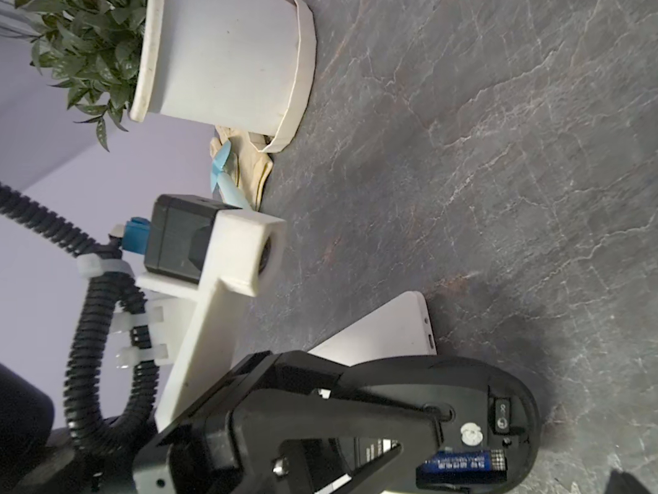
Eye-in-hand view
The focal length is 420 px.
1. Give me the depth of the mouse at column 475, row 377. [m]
0.164m.
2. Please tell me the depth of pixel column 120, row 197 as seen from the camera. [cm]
76.5cm.
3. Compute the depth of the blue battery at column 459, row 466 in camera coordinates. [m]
0.170m.
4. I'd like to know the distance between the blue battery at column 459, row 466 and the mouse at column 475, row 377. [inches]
1.5in.
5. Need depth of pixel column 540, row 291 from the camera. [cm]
18.9cm.
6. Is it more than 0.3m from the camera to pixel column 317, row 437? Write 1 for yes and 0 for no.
0
